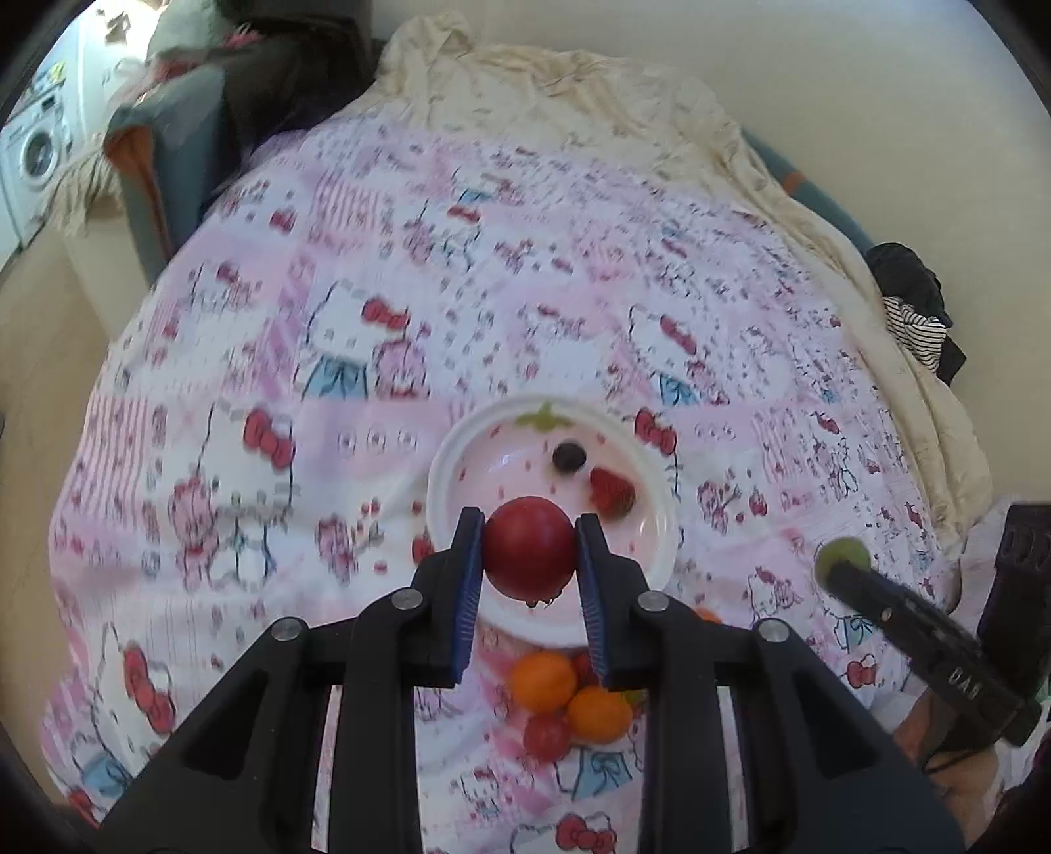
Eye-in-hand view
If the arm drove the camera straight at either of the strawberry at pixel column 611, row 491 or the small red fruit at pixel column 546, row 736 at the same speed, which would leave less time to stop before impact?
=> The small red fruit.
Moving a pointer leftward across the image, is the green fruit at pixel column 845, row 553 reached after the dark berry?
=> No.
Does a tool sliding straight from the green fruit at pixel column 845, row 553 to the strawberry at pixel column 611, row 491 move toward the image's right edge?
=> No.
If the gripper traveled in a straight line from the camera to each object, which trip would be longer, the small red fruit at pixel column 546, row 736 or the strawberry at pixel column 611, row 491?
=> The strawberry.
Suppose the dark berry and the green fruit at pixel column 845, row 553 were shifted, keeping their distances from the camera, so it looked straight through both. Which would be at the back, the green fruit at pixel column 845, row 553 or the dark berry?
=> The dark berry.
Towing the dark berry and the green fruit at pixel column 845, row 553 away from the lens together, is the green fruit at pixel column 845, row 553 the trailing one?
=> Yes.
